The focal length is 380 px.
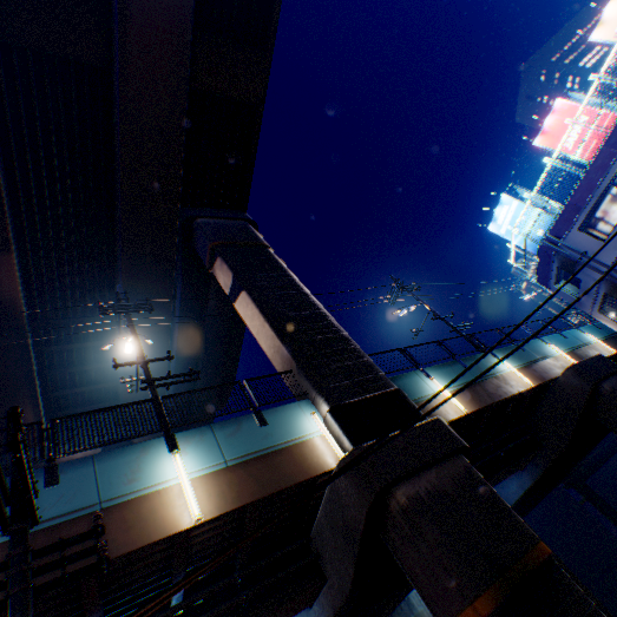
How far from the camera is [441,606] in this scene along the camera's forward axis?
26.5ft

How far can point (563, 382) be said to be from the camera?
57.2ft

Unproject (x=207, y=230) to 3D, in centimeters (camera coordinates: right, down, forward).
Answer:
(-512, -393, 1986)

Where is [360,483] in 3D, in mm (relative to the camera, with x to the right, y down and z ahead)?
(1358, 4534, 9538)

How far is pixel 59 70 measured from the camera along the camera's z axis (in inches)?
625

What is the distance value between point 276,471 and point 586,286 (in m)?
21.5

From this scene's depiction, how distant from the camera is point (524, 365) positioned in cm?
1788

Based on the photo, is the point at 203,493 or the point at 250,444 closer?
the point at 203,493

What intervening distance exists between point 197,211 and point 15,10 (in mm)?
9625

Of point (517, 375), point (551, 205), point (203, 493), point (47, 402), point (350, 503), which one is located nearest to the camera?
point (203, 493)

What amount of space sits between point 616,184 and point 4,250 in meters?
30.1

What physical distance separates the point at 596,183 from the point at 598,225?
2.34 m

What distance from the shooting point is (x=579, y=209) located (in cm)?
2079

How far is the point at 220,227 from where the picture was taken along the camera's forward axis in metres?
20.6

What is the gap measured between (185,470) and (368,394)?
5.90 meters

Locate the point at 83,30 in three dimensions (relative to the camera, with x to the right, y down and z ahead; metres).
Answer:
(-8.49, -10.53, 15.37)

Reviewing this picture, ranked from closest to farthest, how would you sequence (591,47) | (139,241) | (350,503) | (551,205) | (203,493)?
(203,493) → (350,503) → (139,241) → (551,205) → (591,47)

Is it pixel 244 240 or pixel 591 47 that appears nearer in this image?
pixel 244 240

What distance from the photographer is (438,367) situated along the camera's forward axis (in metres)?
15.8

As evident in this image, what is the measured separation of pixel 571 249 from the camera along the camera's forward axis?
2092 centimetres

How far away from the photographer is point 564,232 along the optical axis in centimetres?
2154

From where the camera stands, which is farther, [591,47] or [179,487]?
[591,47]

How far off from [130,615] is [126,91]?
18.1 m
